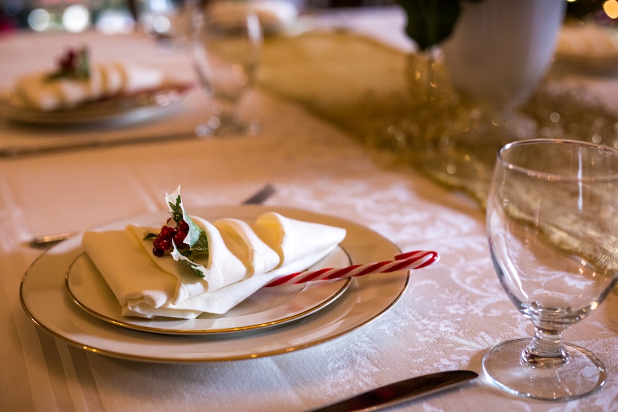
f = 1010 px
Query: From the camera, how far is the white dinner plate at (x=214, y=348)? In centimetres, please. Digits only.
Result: 61.0
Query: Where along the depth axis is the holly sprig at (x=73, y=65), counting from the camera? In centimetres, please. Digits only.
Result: 114.5
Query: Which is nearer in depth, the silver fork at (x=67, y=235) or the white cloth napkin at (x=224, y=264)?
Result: white cloth napkin
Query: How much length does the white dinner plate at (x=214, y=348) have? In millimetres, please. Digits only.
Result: 240
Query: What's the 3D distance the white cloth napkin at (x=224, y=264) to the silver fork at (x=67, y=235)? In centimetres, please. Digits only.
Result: 22.3
